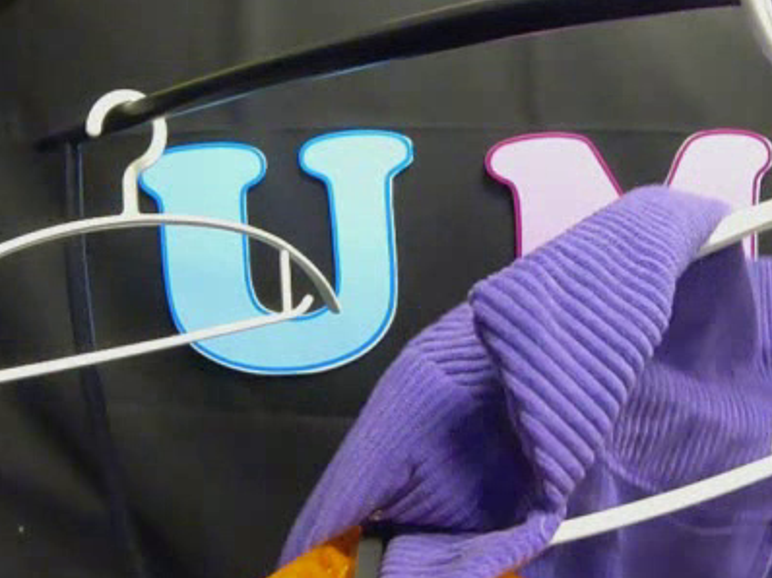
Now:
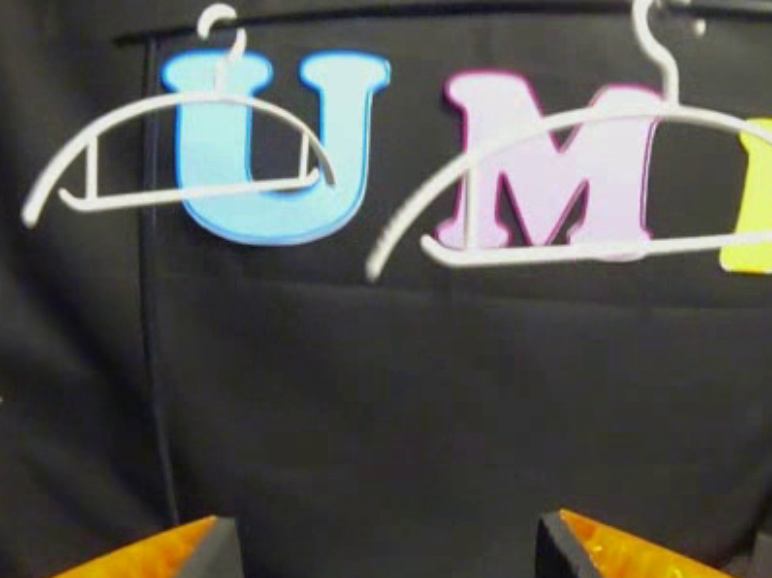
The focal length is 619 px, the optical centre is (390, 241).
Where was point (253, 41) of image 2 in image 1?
[239, 122]
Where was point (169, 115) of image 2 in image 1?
[152, 220]
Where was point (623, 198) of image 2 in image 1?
hidden
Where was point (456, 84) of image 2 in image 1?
[500, 155]
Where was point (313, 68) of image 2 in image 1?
[315, 155]
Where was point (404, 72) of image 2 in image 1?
[431, 147]
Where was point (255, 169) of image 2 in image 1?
[259, 280]
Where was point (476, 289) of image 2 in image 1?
hidden
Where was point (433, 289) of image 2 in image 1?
hidden
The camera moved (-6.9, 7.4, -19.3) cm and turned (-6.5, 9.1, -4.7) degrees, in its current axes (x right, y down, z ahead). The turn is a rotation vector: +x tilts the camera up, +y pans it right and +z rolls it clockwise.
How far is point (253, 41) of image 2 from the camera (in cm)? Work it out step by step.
Match in image 1: (239, 122)
Lens distortion: too large to triangulate
Depth by eye ~ 83.1 cm
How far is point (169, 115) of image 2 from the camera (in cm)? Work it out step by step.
Match in image 1: (152, 220)
Lens distortion: too large to triangulate
Depth by eye ~ 83.6 cm
